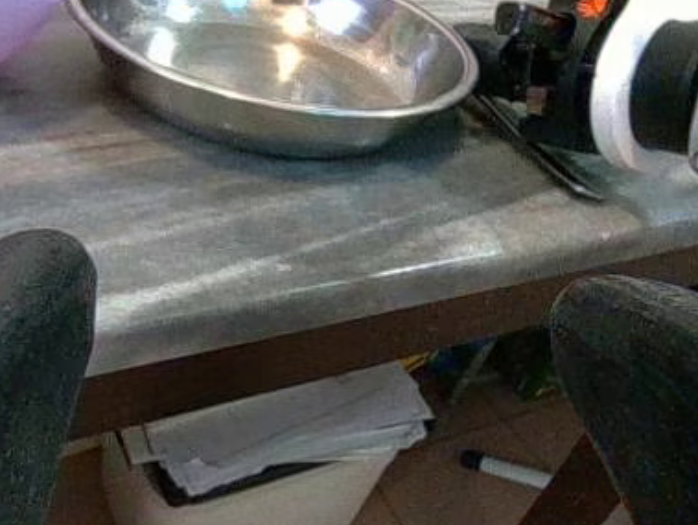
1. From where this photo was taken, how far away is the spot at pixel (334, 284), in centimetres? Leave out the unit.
21.4
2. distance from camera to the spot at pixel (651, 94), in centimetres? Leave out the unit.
26.2
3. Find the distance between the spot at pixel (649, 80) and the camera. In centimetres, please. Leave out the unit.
26.1
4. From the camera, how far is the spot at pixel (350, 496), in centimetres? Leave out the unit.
88.9
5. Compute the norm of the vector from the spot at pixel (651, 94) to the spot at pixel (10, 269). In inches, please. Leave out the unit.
9.3
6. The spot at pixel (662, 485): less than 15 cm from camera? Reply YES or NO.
YES
